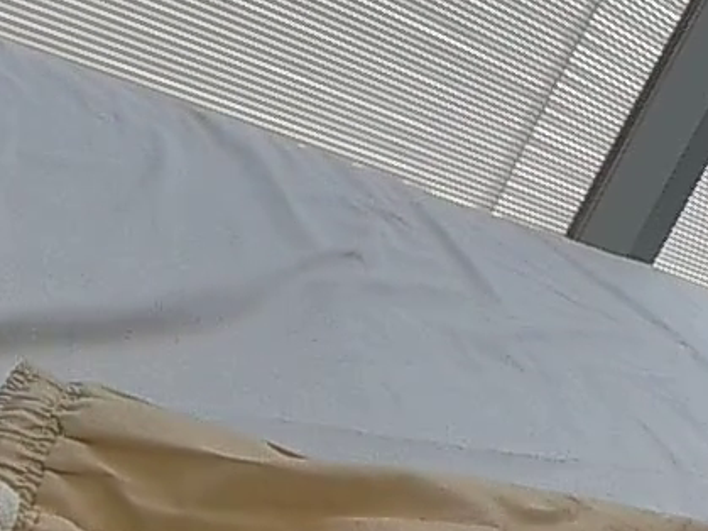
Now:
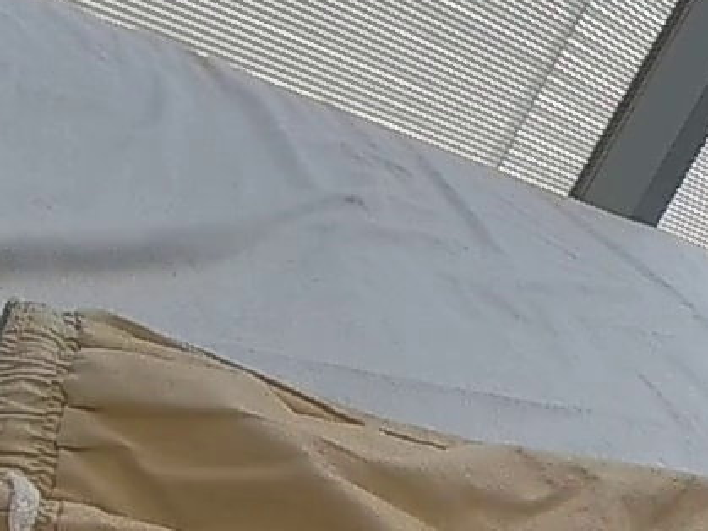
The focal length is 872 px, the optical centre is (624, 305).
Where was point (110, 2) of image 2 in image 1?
[107, 47]
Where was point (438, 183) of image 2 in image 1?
[435, 223]
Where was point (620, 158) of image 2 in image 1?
[619, 189]
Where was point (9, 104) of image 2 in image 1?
[8, 162]
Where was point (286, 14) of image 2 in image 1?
[282, 55]
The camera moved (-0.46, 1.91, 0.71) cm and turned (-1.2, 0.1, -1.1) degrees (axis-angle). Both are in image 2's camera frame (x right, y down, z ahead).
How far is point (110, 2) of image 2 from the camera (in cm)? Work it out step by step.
Match in image 1: (107, 47)
Lens distortion: too large to triangulate
Depth by eye ≈ 92.9 cm
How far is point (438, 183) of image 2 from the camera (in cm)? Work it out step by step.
Match in image 1: (435, 223)
Lens distortion: small
With the camera's turn undone = (435, 223) rotated by (1.2, -0.1, 1.1) degrees = (435, 201)
Parallax in y = 201 - 183 = 18 px
Pixels from centre = 201 - 305 = -104 px
Depth = (focal length * move down - pixels from centre * move ahead) / parallax = (872 * 1.91 - (-104) * 0.71) / 18 = (1665.52 - (-73.84)) / 18 = 1739.36 / 18 = 96.6 cm
